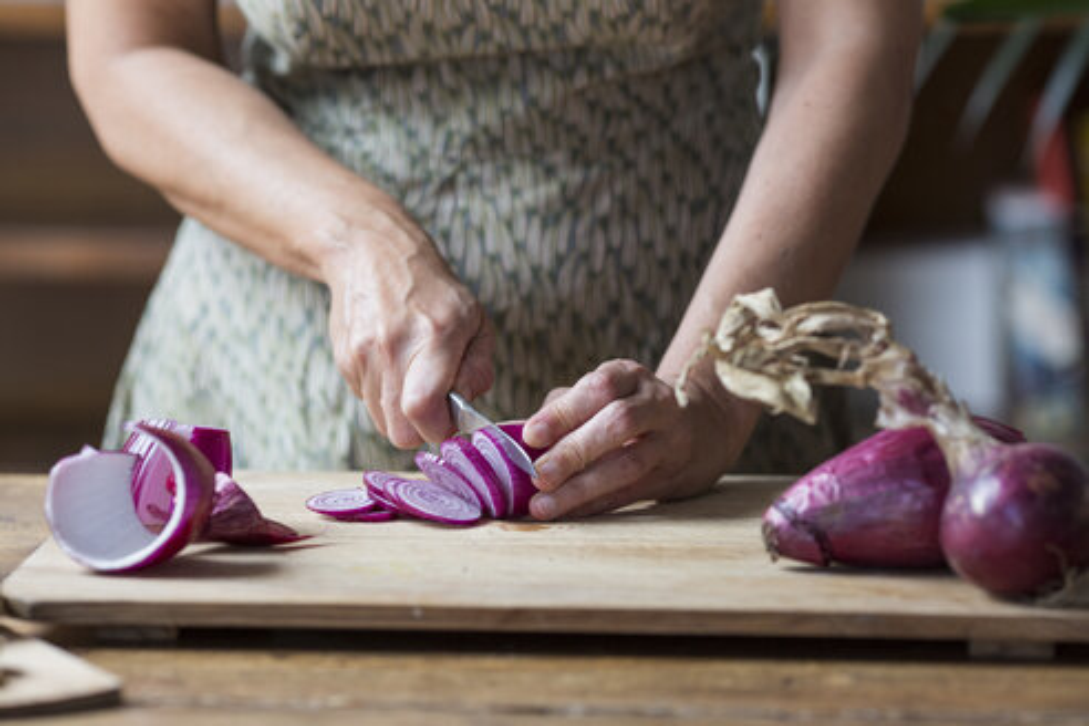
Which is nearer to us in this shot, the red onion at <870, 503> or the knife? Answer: red onion
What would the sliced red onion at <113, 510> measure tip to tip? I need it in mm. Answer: 74
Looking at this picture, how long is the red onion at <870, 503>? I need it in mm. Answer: 119
